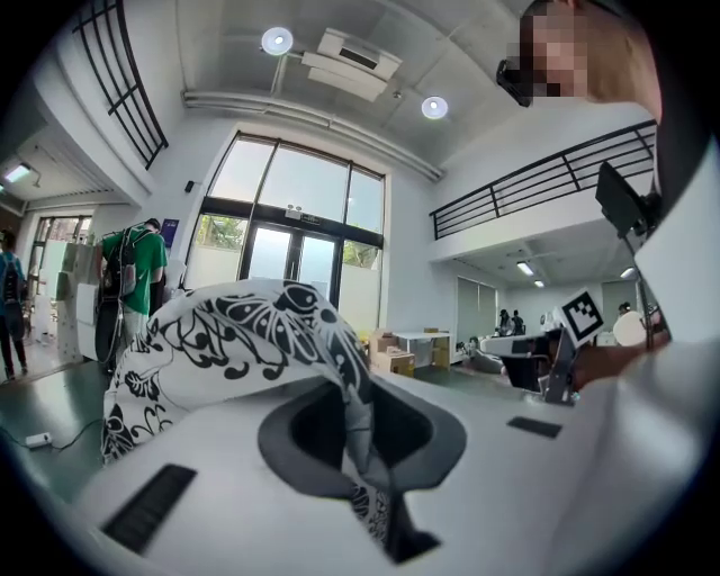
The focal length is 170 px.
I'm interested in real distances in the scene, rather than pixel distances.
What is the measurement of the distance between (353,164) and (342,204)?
44.28 inches

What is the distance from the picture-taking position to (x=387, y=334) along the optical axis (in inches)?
105.90

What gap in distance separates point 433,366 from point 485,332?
3157mm

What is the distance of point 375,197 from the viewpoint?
11.487 feet

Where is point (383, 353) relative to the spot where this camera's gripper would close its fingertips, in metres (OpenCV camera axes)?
(0.354, 0.938, 2.284)

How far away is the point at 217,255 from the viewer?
2131 millimetres

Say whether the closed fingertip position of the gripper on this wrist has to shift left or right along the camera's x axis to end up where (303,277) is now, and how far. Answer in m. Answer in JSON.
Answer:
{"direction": "left", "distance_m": 0.917}

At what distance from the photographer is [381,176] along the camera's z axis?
3.584 meters

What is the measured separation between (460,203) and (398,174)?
5.052 feet

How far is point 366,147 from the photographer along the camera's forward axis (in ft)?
10.084

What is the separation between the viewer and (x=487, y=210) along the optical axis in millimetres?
2548

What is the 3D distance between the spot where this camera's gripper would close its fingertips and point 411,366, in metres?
2.576

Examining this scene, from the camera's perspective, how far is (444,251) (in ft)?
10.691

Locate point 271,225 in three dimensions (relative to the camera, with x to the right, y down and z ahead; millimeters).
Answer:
(-1420, -1006, 2514)

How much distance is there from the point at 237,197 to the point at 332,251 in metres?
1.899

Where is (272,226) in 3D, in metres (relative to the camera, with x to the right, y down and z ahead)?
(-1.405, -0.990, 2.526)

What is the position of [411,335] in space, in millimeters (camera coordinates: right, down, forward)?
(880, 820, 2707)

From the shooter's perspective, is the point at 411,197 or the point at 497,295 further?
the point at 497,295

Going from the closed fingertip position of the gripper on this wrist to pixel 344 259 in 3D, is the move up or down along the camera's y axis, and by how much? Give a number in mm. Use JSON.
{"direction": "up", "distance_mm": 559}

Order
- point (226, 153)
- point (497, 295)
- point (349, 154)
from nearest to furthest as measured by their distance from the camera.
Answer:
point (226, 153) < point (349, 154) < point (497, 295)

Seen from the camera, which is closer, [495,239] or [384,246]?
[495,239]

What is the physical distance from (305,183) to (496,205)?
354.1cm

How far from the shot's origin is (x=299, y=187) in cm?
278.5

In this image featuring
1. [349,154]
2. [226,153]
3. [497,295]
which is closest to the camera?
[226,153]

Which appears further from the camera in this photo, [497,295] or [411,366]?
[497,295]

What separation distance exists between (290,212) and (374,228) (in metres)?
1.668

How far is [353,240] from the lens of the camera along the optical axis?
10.272 feet
